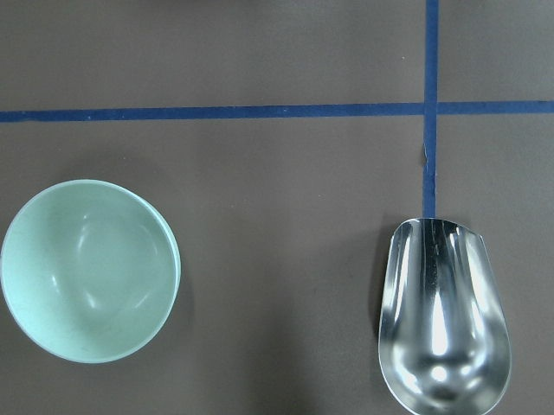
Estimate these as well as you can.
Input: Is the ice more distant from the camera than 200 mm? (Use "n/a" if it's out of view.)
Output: n/a
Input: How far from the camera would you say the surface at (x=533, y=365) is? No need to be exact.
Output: 326 mm
